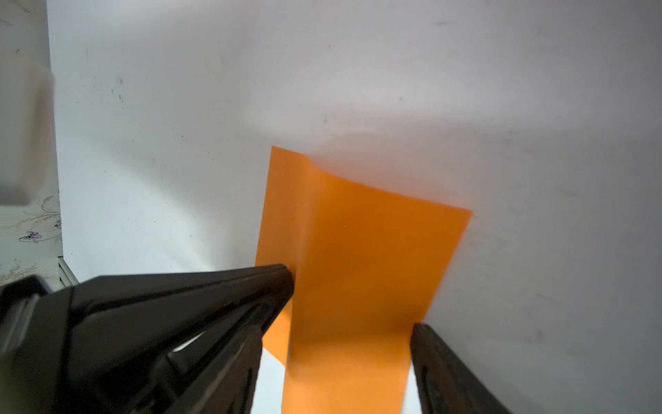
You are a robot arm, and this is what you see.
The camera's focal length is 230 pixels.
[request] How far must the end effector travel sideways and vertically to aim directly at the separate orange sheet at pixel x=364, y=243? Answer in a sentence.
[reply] 0.012 meters to the right and 0.032 meters up should do it.
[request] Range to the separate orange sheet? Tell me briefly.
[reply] About 0.097 meters from the camera.
